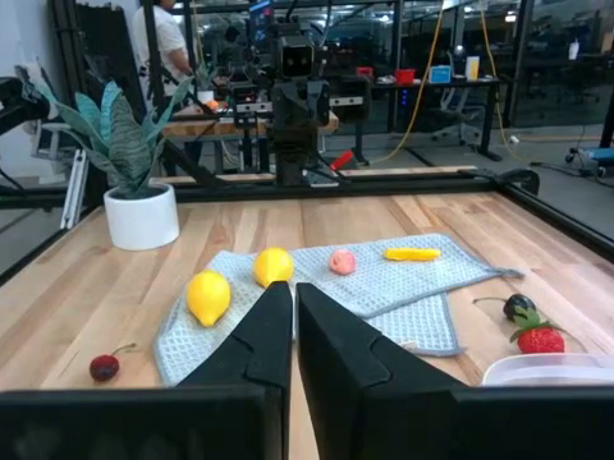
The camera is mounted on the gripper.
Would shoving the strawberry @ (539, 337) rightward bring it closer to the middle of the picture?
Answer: no
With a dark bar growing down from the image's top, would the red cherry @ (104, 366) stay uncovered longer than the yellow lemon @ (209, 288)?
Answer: yes
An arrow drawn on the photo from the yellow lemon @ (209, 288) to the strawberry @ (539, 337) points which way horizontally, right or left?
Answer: right
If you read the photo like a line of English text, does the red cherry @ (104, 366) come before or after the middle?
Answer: before
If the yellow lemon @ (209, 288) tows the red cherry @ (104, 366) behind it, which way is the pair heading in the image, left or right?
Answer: right
